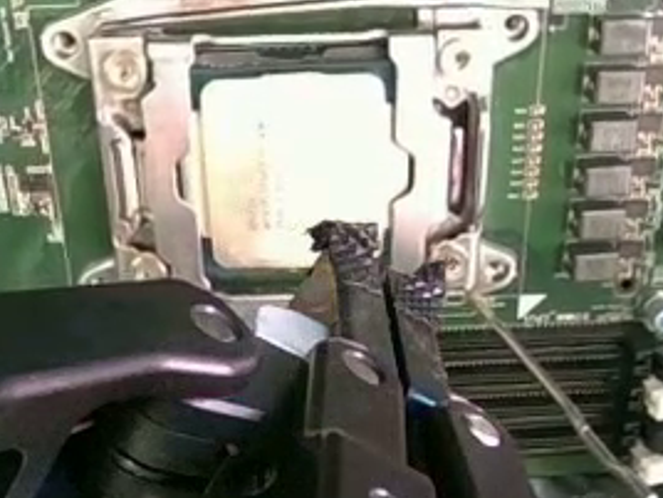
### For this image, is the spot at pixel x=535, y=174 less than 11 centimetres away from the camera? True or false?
false

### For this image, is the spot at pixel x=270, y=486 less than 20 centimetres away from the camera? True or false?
true

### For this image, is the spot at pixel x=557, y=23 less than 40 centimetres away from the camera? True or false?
true

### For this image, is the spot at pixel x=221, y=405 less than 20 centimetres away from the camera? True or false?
true

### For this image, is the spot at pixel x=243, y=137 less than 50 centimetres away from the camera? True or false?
true

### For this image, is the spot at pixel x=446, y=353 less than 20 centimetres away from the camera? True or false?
false

